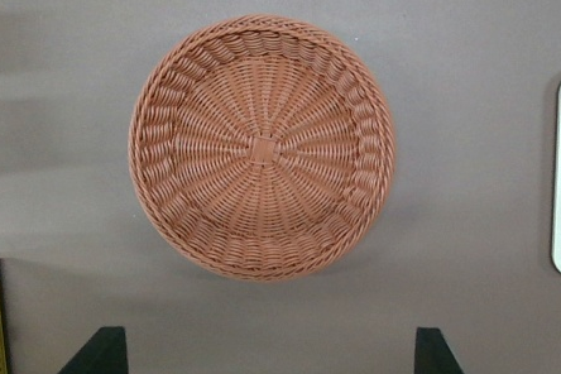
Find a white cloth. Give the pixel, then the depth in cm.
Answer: No white cloth in this image.
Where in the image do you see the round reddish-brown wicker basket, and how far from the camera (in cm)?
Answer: x=262, y=148, 58.1 centimetres
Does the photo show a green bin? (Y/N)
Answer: N.
